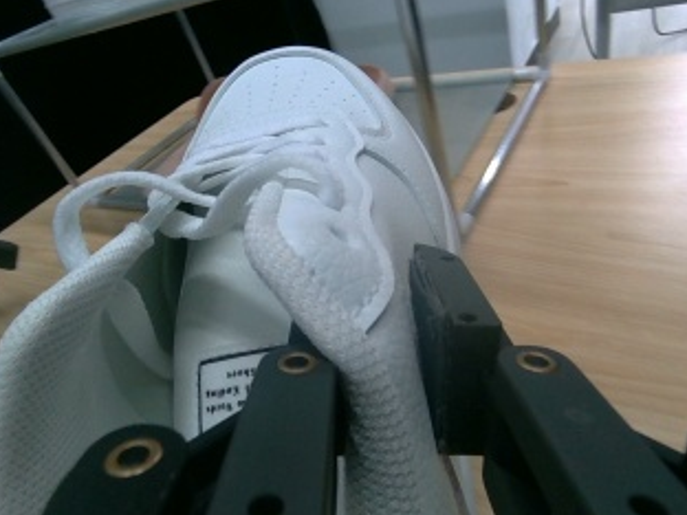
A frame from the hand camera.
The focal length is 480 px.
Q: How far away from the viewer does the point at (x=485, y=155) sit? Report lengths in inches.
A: The point at (x=485, y=155) sits about 15.8 in away.
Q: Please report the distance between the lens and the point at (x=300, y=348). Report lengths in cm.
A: The depth is 7.7 cm.
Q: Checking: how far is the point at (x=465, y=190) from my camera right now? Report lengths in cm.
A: It's 37.2 cm away.
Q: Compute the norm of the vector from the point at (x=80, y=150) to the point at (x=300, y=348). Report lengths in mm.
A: My estimate is 1441 mm.
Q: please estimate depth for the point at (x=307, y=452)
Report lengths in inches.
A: It's 2.2 in away.
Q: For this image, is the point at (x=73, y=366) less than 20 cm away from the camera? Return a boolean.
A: True
